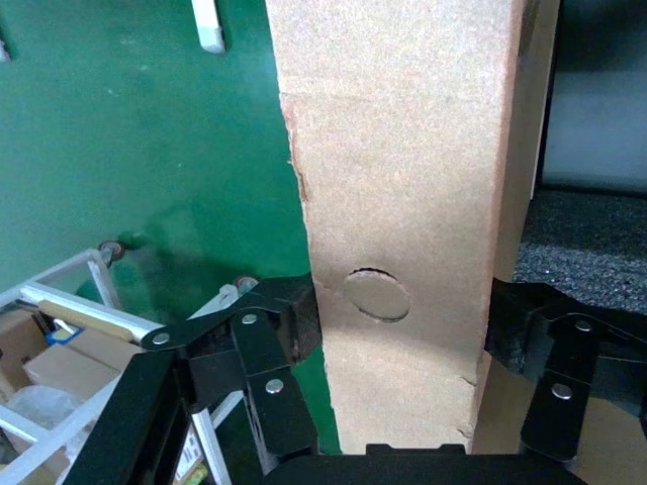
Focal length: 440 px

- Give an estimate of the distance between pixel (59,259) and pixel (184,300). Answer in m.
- about 0.79m
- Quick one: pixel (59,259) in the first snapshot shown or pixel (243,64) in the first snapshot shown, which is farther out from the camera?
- pixel (59,259) in the first snapshot shown
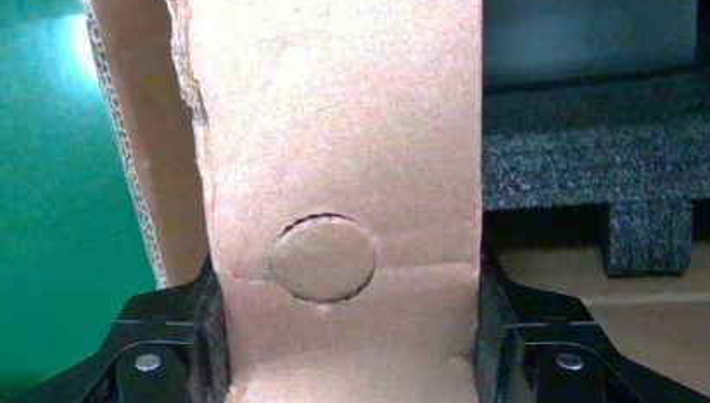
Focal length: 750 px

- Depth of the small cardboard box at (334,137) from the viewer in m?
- about 0.14m
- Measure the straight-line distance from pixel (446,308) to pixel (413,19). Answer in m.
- about 0.06m
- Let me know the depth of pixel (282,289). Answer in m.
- about 0.15m
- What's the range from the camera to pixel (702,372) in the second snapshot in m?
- about 0.33m
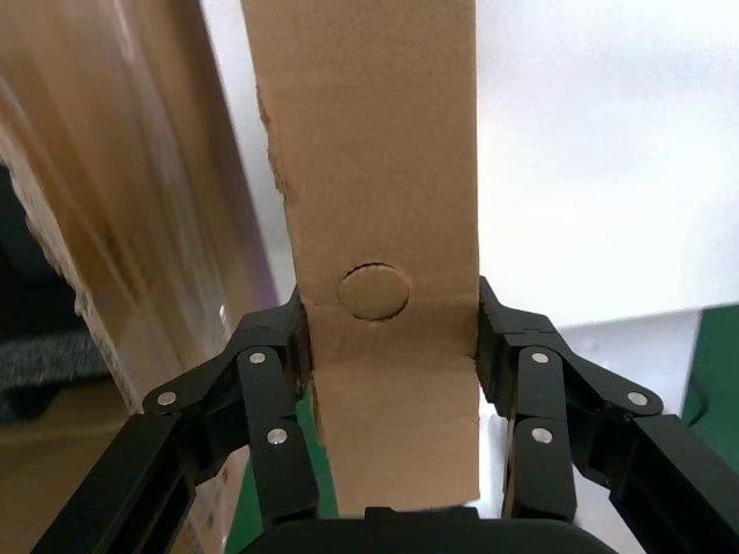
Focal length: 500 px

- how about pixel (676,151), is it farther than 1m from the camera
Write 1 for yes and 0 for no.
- 0
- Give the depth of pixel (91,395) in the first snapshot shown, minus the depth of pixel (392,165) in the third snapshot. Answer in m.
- 0.97m
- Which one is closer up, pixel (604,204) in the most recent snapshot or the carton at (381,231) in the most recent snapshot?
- the carton at (381,231) in the most recent snapshot
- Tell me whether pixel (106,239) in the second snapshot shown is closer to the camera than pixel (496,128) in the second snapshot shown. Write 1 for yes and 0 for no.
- 0
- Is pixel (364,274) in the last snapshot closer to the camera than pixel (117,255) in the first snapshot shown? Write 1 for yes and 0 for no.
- 1
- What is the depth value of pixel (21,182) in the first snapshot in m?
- about 2.01m
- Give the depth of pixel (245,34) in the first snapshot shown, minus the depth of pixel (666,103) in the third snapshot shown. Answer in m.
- 0.70m
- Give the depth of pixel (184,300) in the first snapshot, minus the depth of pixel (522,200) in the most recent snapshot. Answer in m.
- 1.45m
